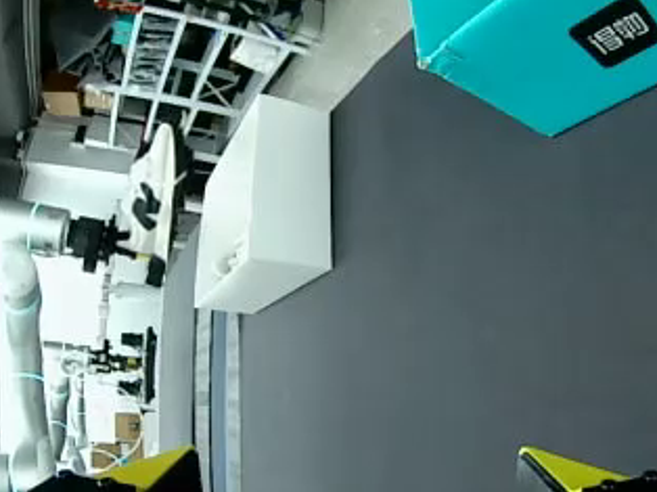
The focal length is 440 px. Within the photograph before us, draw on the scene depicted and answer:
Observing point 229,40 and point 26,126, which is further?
point 26,126

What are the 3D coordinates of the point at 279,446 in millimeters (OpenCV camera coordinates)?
(-100, 384, 781)

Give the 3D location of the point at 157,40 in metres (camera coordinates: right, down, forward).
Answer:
(-1.461, -1.773, 3.267)

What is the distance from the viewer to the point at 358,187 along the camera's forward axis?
660 millimetres

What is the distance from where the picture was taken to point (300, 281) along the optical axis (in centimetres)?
75.1

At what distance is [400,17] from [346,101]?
184.7 cm

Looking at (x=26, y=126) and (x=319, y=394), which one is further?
(x=26, y=126)

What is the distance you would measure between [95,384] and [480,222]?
4569 mm

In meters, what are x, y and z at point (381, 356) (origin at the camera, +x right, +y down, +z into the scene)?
(0.067, 0.140, 0.541)

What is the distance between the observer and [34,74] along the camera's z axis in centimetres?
395.0

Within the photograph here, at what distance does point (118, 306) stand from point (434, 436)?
14.338 feet

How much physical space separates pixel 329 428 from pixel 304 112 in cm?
53.8

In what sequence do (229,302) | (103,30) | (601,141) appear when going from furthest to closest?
(103,30) > (229,302) > (601,141)

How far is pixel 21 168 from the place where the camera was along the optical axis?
4.352m

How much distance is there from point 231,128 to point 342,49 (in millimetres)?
2080

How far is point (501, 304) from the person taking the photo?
0.386 metres

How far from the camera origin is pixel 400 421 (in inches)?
19.02

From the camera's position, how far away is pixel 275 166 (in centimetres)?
69.3

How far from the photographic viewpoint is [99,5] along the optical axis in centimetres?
266.7

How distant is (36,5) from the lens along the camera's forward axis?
122.39 inches

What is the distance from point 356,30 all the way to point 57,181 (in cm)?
394.7

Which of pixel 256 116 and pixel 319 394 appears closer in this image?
pixel 319 394

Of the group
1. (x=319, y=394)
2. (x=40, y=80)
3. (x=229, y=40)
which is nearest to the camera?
(x=319, y=394)
